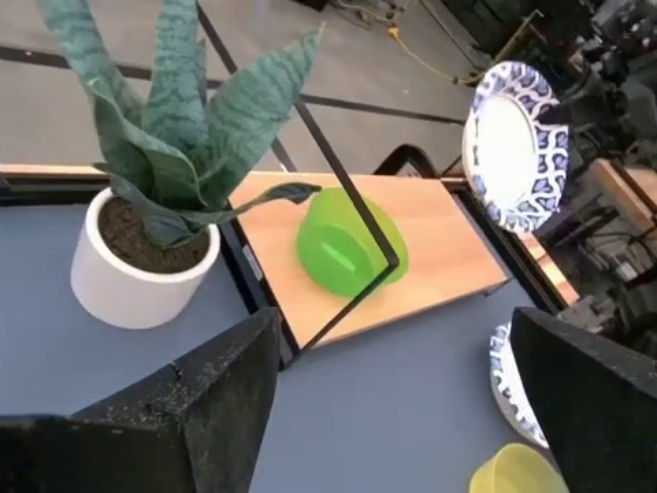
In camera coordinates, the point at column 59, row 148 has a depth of 1528 mm.
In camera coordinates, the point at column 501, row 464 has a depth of 461 mm.
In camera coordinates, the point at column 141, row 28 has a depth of 2264 mm.
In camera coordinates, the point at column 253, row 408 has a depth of 86 mm.
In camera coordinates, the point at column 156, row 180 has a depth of 276 mm.
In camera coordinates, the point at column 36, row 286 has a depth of 349 mm.
